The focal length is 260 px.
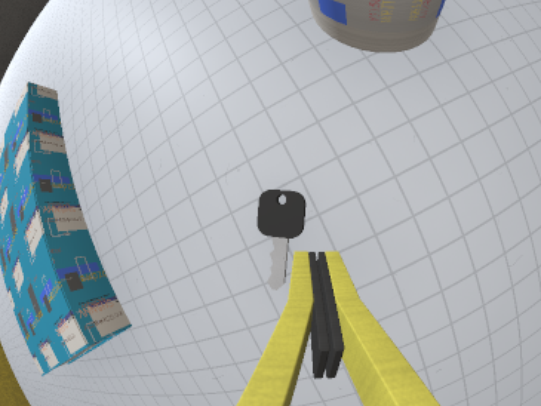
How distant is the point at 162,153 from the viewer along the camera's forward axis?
0.12 meters

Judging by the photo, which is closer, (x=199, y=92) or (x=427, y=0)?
(x=427, y=0)

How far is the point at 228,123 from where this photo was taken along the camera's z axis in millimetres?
111

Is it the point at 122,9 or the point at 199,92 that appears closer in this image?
the point at 199,92

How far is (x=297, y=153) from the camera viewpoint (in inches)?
4.00

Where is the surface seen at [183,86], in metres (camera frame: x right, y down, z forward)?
(-0.046, -0.061, 0.120)

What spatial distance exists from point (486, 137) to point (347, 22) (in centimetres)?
7.2

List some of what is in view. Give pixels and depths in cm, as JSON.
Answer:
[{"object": "key", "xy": [280, 227], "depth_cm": 9.9}, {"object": "book", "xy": [48, 240], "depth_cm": 11.0}]

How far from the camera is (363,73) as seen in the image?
0.09m

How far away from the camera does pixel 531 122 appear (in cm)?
6.8

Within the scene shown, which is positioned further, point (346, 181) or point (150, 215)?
point (150, 215)

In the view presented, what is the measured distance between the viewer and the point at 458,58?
80 millimetres

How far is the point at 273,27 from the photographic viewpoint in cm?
10.6

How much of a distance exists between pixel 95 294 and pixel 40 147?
0.382ft

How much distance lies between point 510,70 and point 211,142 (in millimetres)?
149

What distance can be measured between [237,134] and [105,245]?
0.11m

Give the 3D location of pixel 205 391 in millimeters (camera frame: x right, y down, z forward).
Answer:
(-37, 106, 114)

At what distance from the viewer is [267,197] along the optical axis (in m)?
0.10
